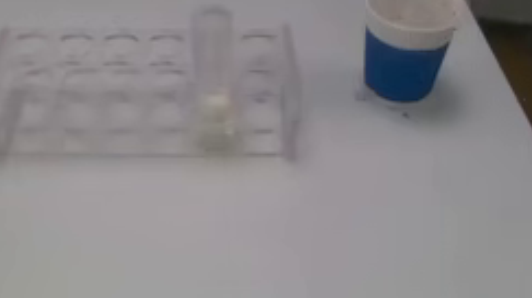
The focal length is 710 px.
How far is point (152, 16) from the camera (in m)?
0.704
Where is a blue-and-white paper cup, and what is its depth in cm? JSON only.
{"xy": [414, 18], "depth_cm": 57.7}
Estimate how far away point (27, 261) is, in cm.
48.7
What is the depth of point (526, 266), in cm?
48.0
